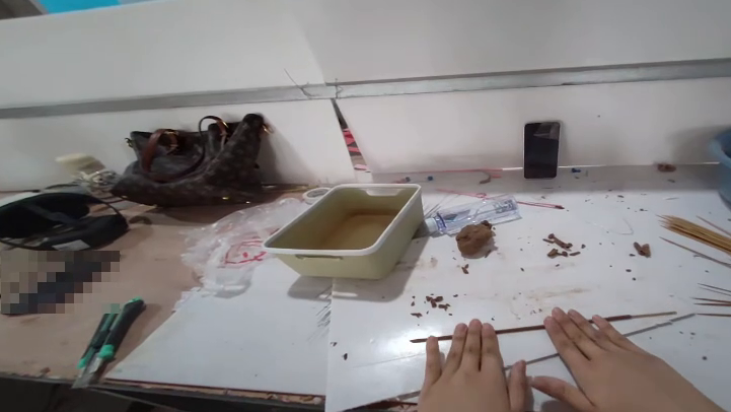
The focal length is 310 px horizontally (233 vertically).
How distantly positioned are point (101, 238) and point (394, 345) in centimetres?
85.3

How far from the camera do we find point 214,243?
633 mm

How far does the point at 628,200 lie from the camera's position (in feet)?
1.72

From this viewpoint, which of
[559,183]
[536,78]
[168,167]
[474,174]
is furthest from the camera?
[168,167]

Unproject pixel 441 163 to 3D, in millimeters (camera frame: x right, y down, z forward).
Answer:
(204, -152, 837)

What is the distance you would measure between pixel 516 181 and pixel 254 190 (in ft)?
2.17

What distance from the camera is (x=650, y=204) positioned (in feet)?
1.63

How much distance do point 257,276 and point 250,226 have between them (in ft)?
0.39

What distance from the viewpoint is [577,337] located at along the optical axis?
287 mm

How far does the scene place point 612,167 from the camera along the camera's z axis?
2.172ft

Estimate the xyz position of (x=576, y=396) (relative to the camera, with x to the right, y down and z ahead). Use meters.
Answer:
(0.186, 0.231, 0.223)

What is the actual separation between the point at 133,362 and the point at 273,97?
2.214ft

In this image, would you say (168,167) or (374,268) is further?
(168,167)

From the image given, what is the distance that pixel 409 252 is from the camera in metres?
0.54

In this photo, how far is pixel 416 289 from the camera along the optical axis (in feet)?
1.50

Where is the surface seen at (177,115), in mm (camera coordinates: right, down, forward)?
(-447, -298, 1024)

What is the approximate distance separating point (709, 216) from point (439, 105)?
2.003ft

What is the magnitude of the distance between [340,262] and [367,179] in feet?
1.58

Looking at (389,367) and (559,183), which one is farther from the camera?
(559,183)

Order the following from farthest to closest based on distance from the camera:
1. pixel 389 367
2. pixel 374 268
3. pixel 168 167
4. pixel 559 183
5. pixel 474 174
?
pixel 168 167, pixel 474 174, pixel 559 183, pixel 374 268, pixel 389 367

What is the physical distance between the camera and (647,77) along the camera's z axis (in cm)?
48.4

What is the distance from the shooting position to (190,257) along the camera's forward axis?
0.65 meters

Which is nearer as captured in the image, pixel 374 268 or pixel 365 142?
pixel 374 268
